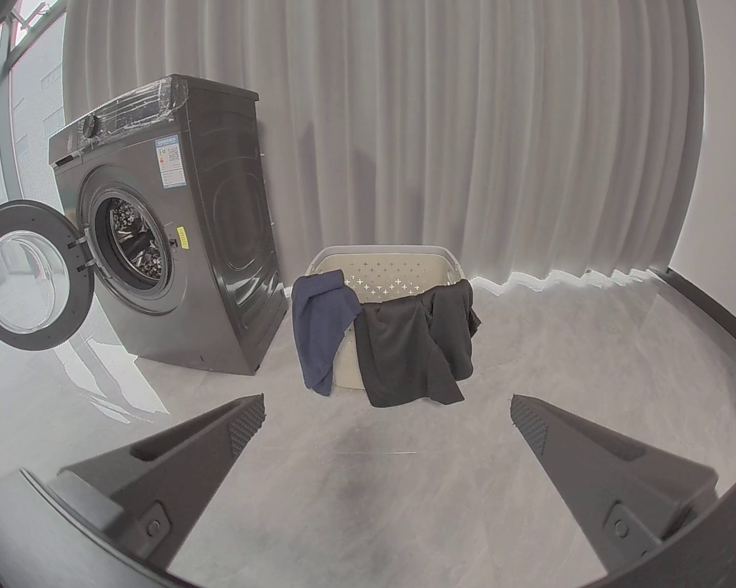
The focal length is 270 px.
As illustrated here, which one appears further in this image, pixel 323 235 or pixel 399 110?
pixel 323 235

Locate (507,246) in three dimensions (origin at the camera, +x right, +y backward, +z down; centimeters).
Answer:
(61.7, -106.7, -20.2)

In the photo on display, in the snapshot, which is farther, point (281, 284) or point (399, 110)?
point (281, 284)

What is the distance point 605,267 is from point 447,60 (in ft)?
4.339

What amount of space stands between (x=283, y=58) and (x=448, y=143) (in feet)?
2.368

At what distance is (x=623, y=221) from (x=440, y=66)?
116.7 cm

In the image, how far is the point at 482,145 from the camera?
0.857 metres

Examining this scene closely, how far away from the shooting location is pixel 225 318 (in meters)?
0.667

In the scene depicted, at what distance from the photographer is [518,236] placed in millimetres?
1050

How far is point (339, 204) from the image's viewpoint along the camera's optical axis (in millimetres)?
1061

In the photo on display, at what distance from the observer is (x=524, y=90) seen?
0.716 meters

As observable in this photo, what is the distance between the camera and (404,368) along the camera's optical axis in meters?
0.622

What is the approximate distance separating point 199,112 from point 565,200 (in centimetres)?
133.5

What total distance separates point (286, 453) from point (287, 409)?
133 mm

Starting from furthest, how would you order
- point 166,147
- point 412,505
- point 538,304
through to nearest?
1. point 538,304
2. point 412,505
3. point 166,147

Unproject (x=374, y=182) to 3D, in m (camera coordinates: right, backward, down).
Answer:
(0.025, -0.961, -0.427)

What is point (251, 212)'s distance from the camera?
76.7 centimetres

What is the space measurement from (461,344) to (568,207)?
3.046 feet

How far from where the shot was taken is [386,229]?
41.94 inches

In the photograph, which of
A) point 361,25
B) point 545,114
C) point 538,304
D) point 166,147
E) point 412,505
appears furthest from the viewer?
point 538,304

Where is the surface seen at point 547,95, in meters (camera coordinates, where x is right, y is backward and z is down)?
(0.722, -0.748, -0.781)

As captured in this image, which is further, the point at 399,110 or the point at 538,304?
the point at 538,304

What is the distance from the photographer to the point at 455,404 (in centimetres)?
70.5
